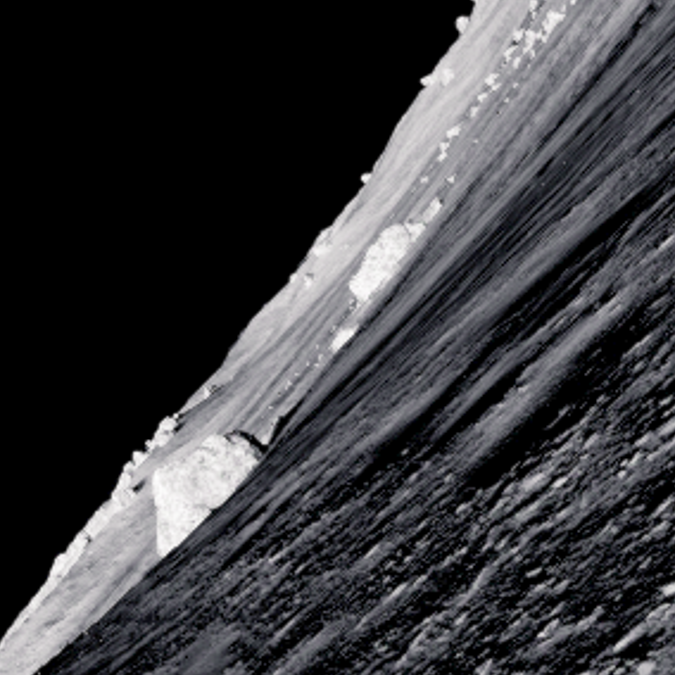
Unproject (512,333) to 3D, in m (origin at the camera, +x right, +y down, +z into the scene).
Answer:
(1.08, 0.01, 4.95)

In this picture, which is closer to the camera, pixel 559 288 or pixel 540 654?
pixel 540 654

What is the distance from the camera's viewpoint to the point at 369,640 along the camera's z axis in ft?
7.81

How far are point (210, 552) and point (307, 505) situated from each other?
8.77 ft

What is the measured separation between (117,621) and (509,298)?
22.6 feet

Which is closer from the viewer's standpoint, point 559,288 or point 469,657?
point 469,657

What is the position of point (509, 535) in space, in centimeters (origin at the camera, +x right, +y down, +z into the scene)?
(50, 59, 223)

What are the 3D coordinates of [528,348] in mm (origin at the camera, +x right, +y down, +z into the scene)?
(998, 83, 4168)

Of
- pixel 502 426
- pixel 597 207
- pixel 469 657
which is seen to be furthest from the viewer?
pixel 597 207

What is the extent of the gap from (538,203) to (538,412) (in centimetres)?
949

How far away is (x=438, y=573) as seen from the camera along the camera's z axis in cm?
243

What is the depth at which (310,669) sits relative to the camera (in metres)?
2.58

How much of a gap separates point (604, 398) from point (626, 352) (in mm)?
287

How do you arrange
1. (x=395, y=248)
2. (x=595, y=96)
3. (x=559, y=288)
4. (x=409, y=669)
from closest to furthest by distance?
(x=409, y=669) < (x=559, y=288) < (x=595, y=96) < (x=395, y=248)

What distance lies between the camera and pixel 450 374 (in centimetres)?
553

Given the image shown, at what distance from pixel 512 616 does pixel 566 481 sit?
575mm

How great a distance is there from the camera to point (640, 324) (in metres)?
2.92

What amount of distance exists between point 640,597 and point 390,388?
5.76 metres

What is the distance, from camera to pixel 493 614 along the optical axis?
186 centimetres

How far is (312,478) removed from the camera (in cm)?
654

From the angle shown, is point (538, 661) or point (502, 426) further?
point (502, 426)

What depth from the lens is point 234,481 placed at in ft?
94.6

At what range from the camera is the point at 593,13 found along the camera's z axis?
52.9 metres
